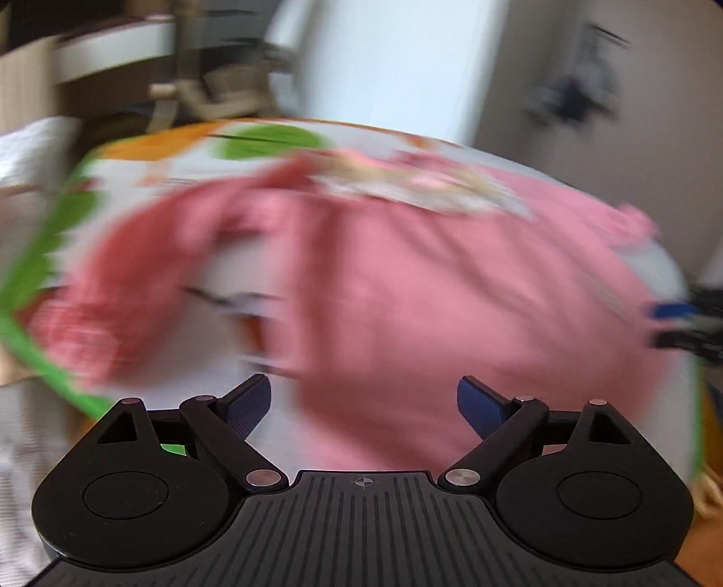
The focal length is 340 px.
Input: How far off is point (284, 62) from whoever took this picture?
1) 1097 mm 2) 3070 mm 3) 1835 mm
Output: 1
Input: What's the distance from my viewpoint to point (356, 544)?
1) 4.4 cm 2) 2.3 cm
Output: 1
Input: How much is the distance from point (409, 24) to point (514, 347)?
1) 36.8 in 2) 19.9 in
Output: 1
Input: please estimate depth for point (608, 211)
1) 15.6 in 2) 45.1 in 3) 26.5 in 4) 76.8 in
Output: 1
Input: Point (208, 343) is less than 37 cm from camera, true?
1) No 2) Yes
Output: 2
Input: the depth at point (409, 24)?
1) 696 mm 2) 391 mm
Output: 1
